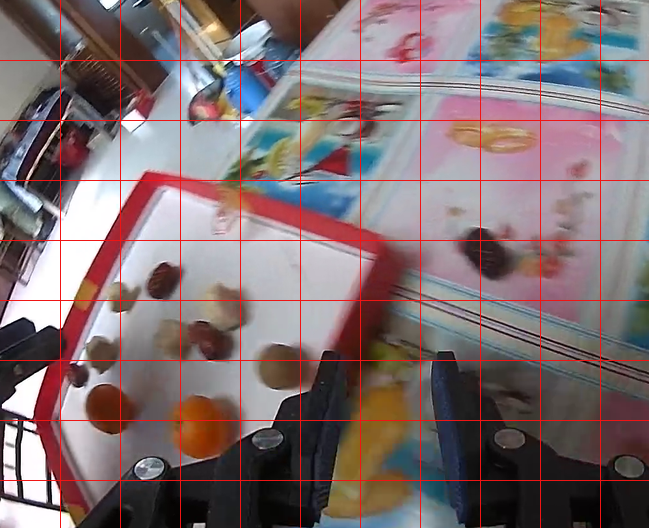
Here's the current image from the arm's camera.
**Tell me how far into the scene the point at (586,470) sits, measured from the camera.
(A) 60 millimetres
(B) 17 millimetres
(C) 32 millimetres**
(A) 60 millimetres

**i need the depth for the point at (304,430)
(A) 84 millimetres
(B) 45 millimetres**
(A) 84 millimetres

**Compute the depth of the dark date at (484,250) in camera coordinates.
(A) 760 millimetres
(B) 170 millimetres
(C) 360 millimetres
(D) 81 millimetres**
(B) 170 millimetres

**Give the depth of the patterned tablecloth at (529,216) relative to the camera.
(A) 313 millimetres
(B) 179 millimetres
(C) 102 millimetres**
(B) 179 millimetres

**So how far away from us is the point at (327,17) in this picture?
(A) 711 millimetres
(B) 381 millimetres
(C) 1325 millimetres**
(C) 1325 millimetres

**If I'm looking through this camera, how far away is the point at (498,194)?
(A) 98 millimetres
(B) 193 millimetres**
(B) 193 millimetres

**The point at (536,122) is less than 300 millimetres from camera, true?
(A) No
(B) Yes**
(B) Yes

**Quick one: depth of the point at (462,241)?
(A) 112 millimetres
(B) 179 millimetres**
(B) 179 millimetres

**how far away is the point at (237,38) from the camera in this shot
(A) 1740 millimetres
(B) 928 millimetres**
(A) 1740 millimetres

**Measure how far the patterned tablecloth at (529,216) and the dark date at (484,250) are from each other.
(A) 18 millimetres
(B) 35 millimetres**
(B) 35 millimetres

